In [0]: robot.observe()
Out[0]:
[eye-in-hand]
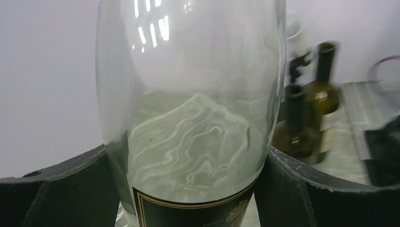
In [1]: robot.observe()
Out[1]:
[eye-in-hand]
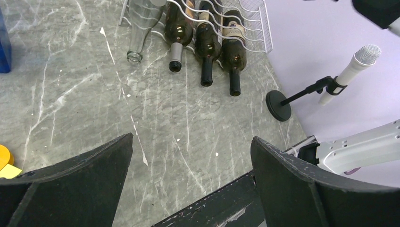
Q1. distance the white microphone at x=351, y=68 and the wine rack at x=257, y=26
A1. ~28cm

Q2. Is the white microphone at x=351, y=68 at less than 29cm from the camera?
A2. No

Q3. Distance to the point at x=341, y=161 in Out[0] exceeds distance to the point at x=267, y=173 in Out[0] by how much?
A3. ~37cm

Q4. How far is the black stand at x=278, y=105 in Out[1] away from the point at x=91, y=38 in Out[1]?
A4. ~59cm

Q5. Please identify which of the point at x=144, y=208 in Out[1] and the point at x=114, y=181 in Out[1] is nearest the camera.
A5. The point at x=114, y=181 in Out[1]

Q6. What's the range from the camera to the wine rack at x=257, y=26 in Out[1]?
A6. ~62cm

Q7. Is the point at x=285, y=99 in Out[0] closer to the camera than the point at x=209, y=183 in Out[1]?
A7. Yes

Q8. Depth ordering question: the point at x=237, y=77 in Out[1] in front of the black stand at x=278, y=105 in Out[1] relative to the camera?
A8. Yes

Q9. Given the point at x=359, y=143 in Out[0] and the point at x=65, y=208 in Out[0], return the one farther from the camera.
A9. The point at x=359, y=143 in Out[0]

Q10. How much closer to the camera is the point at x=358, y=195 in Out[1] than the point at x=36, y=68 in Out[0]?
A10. 43cm

